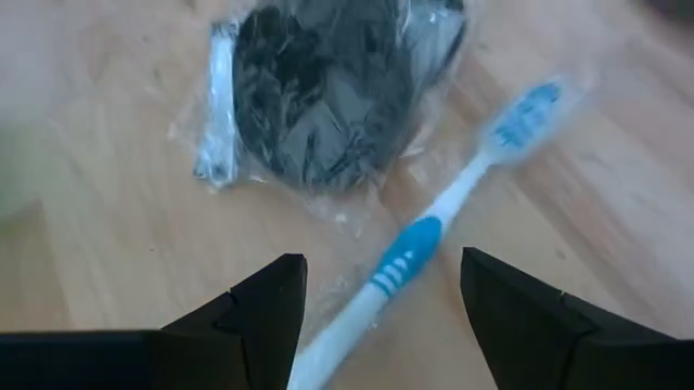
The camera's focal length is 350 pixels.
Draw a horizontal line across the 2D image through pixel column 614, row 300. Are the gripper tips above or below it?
above
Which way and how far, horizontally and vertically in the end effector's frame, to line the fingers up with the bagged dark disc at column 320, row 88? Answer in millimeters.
left 23 mm, up 48 mm
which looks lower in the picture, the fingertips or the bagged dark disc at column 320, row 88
the fingertips
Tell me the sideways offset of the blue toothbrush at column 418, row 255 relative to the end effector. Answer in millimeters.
right 15 mm
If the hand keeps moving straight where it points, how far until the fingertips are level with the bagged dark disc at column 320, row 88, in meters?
~0.064 m
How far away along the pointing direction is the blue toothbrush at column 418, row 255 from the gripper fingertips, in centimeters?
~1.6 cm
